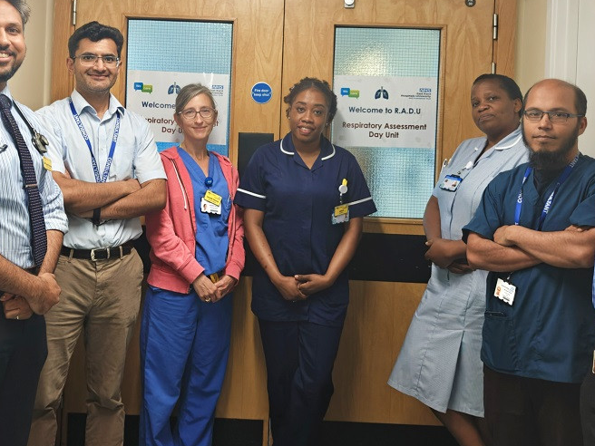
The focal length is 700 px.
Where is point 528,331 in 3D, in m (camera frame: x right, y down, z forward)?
(0.67, 0.31, 2.01)

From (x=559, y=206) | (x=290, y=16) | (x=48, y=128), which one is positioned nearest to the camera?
(x=559, y=206)

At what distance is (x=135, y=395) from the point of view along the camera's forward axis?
3.32 m

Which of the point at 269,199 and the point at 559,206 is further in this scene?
the point at 269,199

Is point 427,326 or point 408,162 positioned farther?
point 408,162

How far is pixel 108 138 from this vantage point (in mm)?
2684

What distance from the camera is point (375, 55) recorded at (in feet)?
10.6

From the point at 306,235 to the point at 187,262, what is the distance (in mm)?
486

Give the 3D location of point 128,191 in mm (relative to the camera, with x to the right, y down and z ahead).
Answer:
(-622, -117, 2611)

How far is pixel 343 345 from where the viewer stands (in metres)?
3.29

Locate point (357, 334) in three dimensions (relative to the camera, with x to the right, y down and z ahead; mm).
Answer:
(286, 525, 3290)

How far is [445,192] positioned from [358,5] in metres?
1.01

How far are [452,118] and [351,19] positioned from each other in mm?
660

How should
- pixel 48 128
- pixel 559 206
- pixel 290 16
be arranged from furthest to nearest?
pixel 290 16 > pixel 48 128 > pixel 559 206

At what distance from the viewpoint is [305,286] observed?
9.12 ft

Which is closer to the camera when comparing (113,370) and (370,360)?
(113,370)

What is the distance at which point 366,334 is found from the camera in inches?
130

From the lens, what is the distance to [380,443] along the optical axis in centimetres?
330

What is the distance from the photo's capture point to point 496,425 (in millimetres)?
2149

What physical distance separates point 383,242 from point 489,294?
1125 millimetres

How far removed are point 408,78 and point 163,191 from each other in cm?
127

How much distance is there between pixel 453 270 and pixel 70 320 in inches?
57.0

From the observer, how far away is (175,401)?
295 cm
